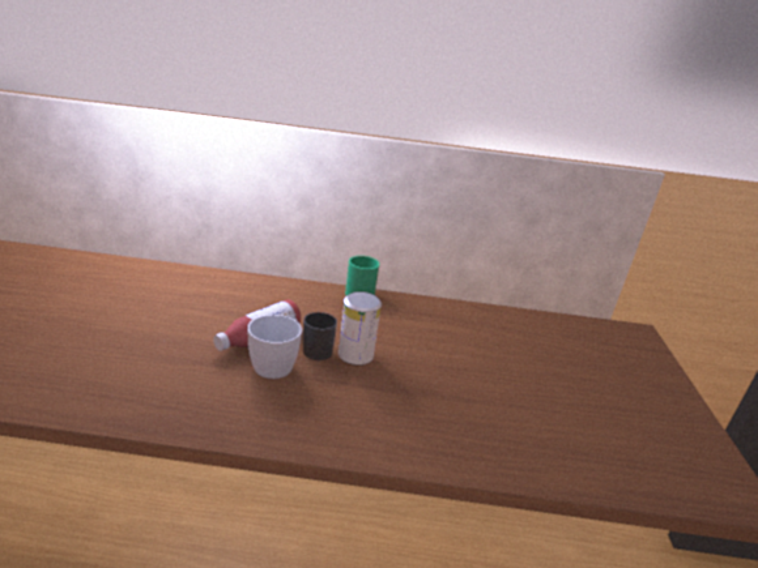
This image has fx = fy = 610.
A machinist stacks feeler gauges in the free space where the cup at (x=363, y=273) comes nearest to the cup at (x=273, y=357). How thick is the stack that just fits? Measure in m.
0.26 m
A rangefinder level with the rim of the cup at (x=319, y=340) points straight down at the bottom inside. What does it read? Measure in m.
0.07 m
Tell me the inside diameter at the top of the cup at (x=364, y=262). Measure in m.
0.06 m
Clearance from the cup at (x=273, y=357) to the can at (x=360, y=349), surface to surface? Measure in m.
0.08 m
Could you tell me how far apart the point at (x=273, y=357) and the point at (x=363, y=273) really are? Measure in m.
0.35 m
